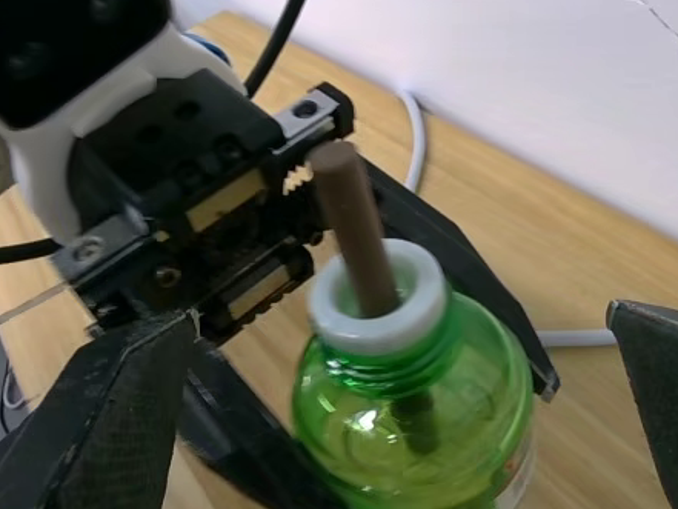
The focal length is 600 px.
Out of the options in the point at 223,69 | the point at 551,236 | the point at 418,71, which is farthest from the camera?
the point at 418,71

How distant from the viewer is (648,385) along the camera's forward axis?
91mm

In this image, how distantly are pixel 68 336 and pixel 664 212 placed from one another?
0.32 meters

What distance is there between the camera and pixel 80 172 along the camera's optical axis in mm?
139

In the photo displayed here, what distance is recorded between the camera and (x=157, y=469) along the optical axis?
0.276 feet

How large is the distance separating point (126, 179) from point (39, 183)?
34 mm

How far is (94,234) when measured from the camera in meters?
0.13

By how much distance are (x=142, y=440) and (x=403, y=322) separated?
0.139 feet

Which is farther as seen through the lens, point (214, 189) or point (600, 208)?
point (600, 208)

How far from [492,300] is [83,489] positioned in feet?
0.30

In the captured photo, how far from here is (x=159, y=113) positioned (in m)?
0.13

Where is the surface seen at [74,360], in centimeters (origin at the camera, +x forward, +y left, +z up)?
(7.9, 3.5, -1.4)

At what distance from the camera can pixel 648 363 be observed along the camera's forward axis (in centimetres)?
9.1

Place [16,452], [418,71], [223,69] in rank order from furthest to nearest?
[418,71], [223,69], [16,452]

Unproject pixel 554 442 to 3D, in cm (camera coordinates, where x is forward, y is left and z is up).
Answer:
(23.5, -8.6, -7.5)

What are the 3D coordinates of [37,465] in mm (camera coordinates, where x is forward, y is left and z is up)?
(61, 31, -22)

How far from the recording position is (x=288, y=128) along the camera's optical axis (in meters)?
0.14

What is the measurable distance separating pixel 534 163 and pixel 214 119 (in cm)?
25.3

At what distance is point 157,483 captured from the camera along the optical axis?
0.08 metres

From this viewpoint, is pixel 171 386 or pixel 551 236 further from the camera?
pixel 551 236

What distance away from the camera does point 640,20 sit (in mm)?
232

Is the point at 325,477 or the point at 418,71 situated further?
the point at 418,71

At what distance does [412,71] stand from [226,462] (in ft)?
1.07
